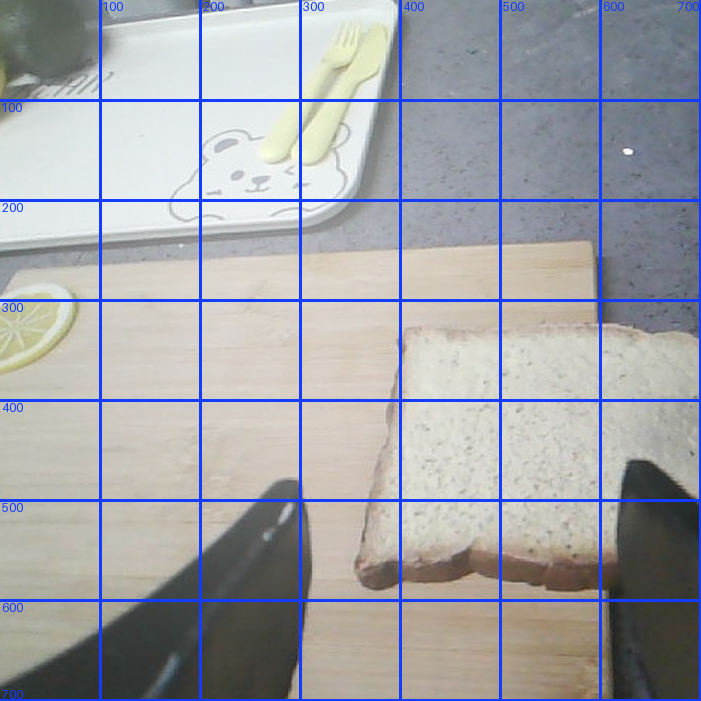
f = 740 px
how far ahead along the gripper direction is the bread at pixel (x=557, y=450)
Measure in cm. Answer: approximately 14.7 cm
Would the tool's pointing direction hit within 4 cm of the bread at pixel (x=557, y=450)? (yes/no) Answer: no
